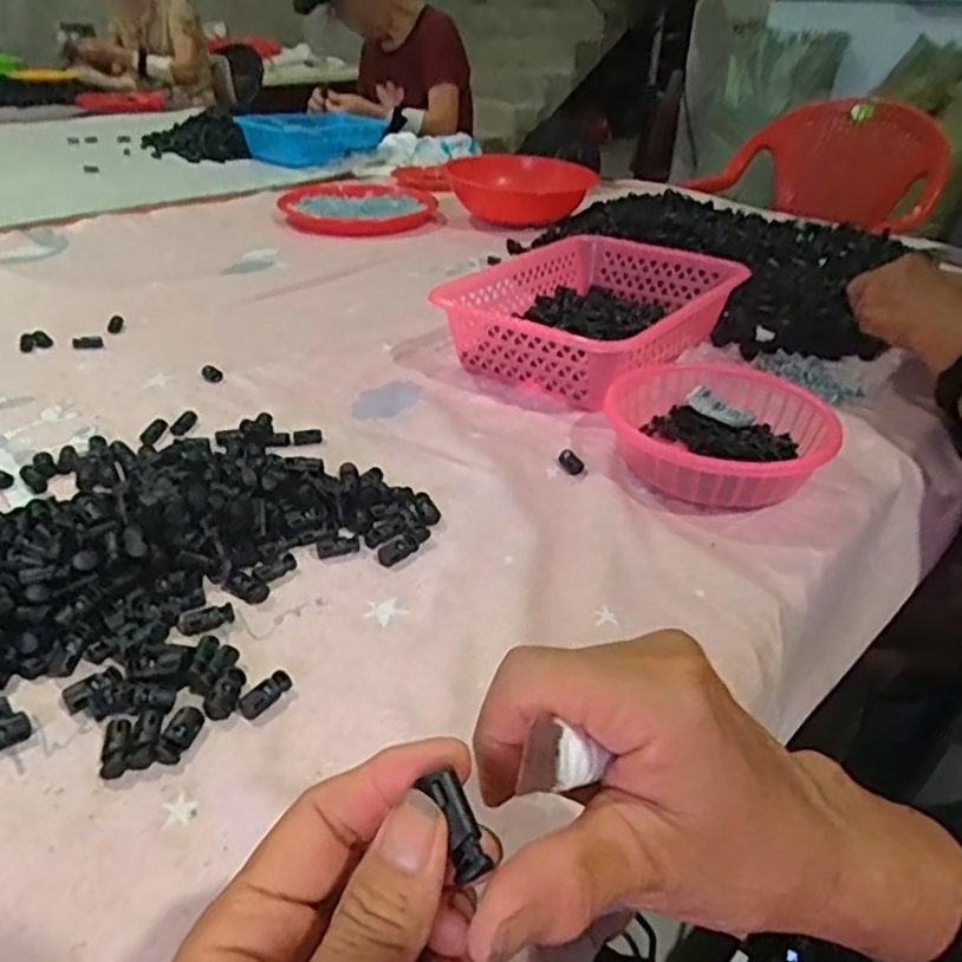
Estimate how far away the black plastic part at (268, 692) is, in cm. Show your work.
Edge pixels: (241, 714), (289, 675)
True size ≈ 3.2 cm
Size in the image = √((289 - 241)² + (714 - 675)²) = 62 px
Focal length ≈ 740 px
Depth = focal length · true size / size in the image = 740 · 3.2 / 62 = 38.2 cm
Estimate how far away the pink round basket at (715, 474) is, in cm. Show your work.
Edge pixels: (607, 390), (827, 464)
True size ≈ 18.3 cm
Size in the image = √((827 - 607)² + (464 - 390)²) = 232 px
Depth = focal length · true size / size in the image = 740 · 18.3 / 232 = 58.4 cm
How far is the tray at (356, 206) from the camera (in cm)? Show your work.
Edge pixels: (278, 209), (437, 209)
True size ≈ 26.2 cm
Size in the image = 437 - 278 = 159 px
Depth = focal length · true size / size in the image = 740 · 26.2 / 159 = 121.9 cm
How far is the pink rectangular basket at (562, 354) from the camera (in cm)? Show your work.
Edge pixels: (466, 369), (739, 265)
True size ≈ 29.9 cm
Size in the image = √((739 - 466)² + (369 - 265)²) = 292 px
Depth = focal length · true size / size in the image = 740 · 29.9 / 292 = 75.8 cm
